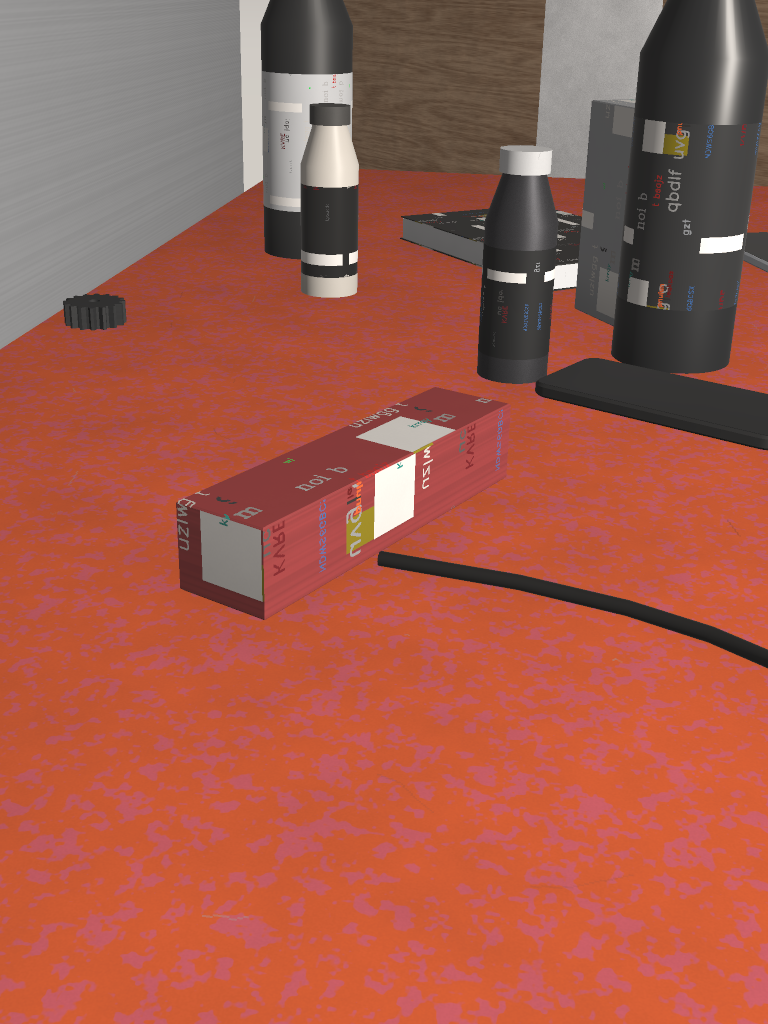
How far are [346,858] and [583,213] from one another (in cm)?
65.1

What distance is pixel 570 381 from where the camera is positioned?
0.733 metres

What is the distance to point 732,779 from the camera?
0.386m

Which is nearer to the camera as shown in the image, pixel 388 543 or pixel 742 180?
pixel 388 543

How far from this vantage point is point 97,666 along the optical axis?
0.440m

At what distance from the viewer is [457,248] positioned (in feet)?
3.543

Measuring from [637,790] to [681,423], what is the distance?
1.113 feet

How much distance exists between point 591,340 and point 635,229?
10.1 centimetres

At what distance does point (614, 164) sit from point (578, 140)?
1.527 m

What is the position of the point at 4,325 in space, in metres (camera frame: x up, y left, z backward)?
(0.140, 0.285, -0.933)

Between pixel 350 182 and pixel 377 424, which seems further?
pixel 350 182

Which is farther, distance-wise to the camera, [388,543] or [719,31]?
[719,31]

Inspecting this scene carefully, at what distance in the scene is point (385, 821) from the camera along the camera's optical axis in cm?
36.3

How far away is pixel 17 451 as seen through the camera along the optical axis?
24.87 inches

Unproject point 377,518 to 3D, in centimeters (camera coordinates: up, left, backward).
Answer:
(-0.3, 0.3, -52.1)

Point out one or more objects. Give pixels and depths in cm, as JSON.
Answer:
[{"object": "bottle", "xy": [329, 205], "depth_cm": 91.5}]

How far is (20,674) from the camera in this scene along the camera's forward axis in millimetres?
434

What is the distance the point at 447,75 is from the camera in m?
5.034
